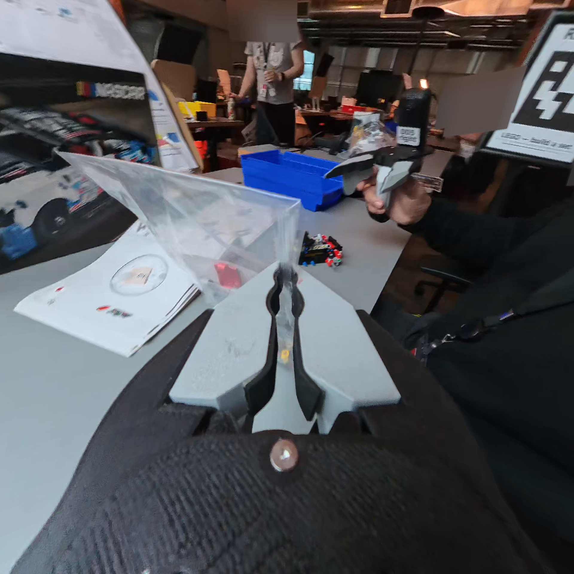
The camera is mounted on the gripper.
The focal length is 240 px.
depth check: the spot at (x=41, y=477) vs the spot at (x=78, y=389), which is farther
spot at (x=78, y=389)
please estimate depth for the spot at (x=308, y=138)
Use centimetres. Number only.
126.2
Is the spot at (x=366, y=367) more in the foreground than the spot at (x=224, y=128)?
Yep.
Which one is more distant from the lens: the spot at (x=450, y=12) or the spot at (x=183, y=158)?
spot at (x=450, y=12)
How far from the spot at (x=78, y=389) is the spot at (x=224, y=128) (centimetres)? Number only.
249.8
